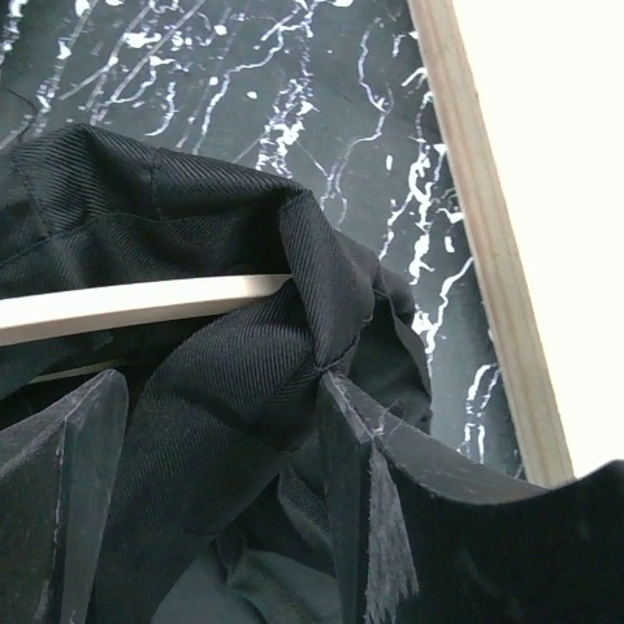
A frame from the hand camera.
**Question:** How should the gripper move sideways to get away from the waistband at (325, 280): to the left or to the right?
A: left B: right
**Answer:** A

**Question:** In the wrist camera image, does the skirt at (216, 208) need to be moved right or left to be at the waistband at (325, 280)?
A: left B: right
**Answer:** B

